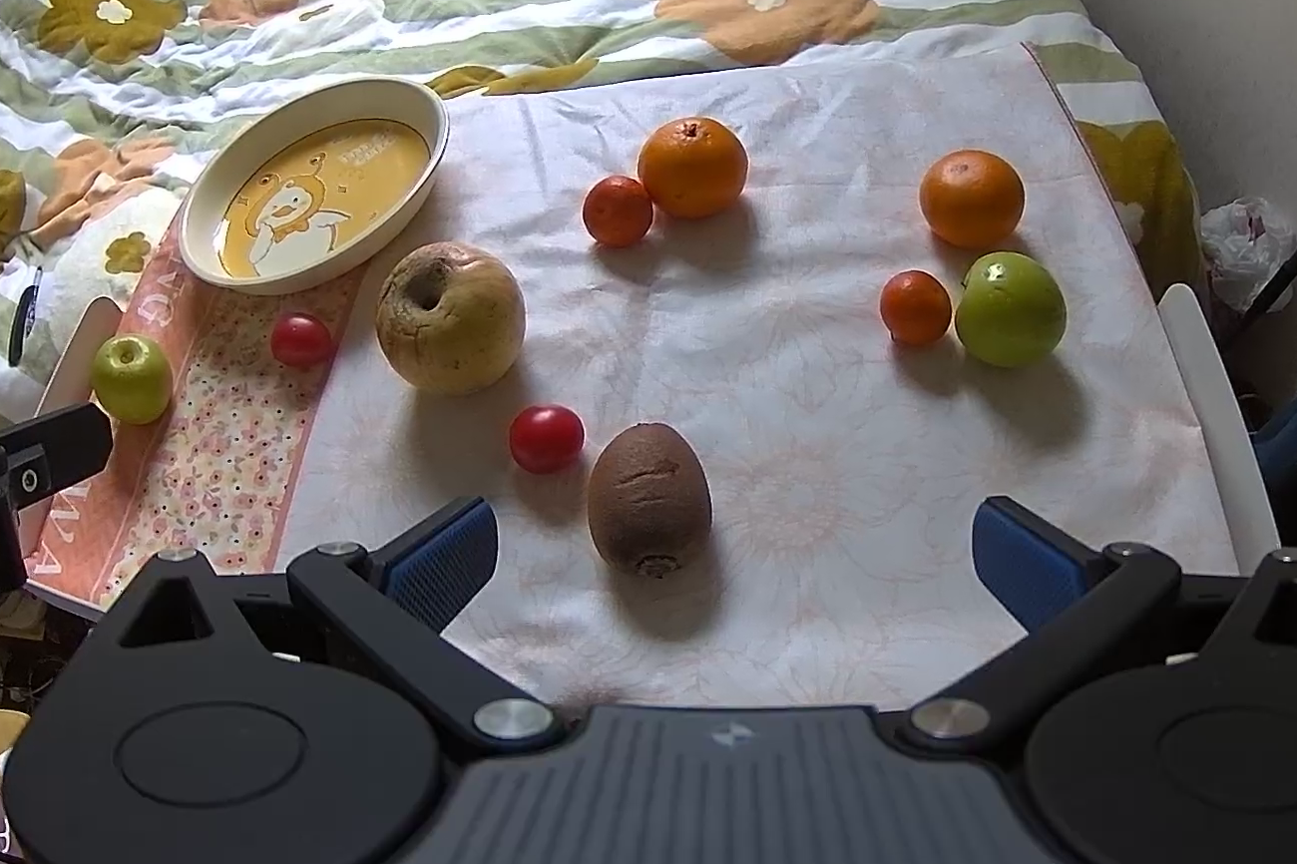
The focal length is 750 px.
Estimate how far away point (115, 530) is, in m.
0.295
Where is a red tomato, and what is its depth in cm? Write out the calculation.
Position in the image: (546, 437)
Endpoints: (507, 439), (585, 439)
Apparent size = 585 − 507 = 78 px
True size ≈ 3.5 cm
Distance = focal length × true size ÷ apparent size = 750 × 3.5 ÷ 78 = 33.7 cm
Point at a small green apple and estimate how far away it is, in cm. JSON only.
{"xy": [131, 377], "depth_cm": 31.4}
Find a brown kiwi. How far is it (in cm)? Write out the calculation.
Position in the image: (648, 497)
Endpoints: (587, 502), (711, 497)
Apparent size = √((711 − 587)² + (502 − 497)²) = 124 px
True size ≈ 4.9 cm
Distance = focal length × true size ÷ apparent size = 750 × 4.9 ÷ 124 = 29.6 cm
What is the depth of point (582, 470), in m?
0.325
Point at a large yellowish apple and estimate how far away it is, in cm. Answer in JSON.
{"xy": [451, 317], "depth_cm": 31.1}
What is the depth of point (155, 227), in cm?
70.4
